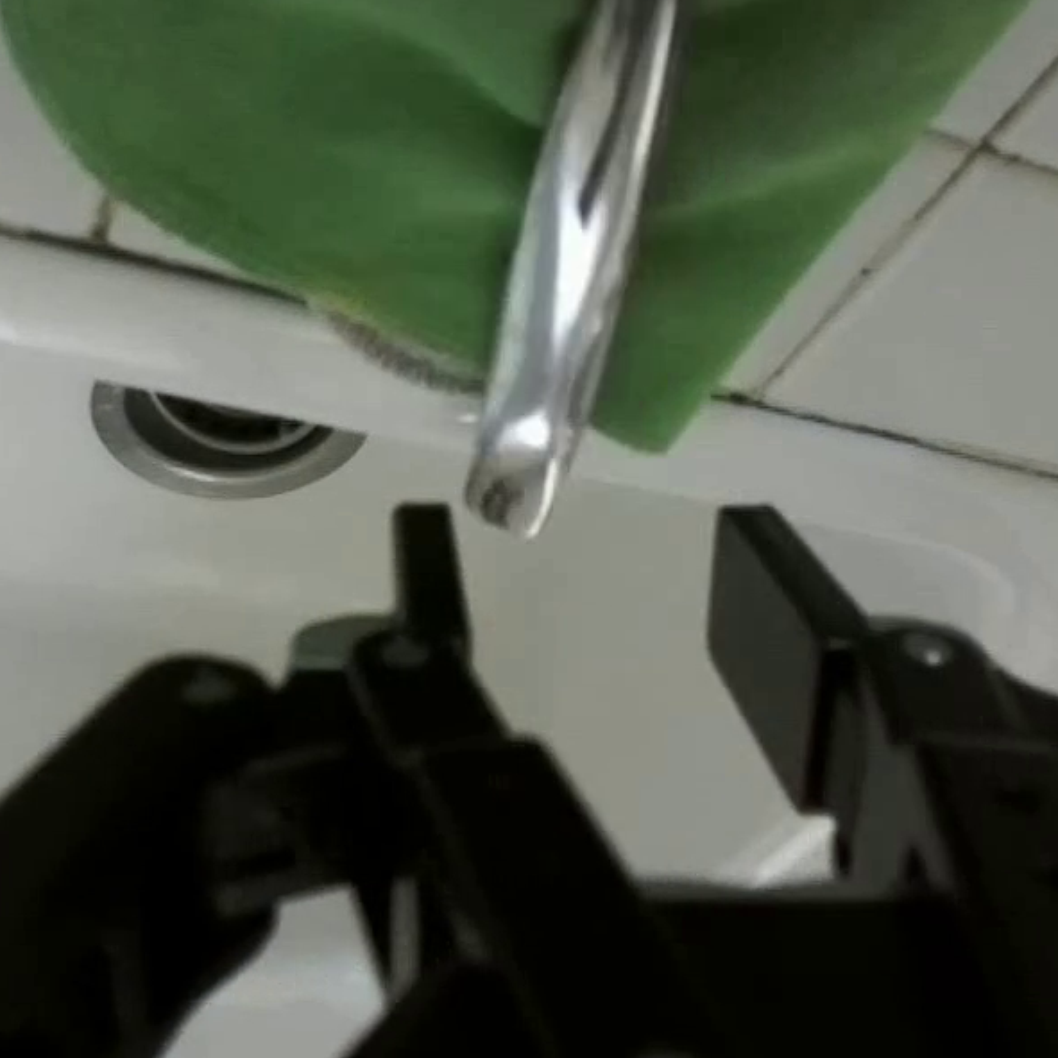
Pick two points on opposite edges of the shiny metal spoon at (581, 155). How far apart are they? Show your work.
Real span ≈ 1.3 cm
Opposite edges: (544, 146), (648, 173)
Span in the image = √((648 - 544)² + (173 - 146)²) = 107 px
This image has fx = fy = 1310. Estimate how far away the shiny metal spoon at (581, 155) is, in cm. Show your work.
Depth = focal length × real span / span in the image = 1310 × 1.3 / 107 = 15.9 cm
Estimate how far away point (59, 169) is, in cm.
17.9
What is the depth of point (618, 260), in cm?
16.8
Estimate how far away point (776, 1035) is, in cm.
8.2
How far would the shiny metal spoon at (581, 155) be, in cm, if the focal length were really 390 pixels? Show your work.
Depth = focal length × real span / span in the image = 390 × 1.3 / 107 = 4.7 cm
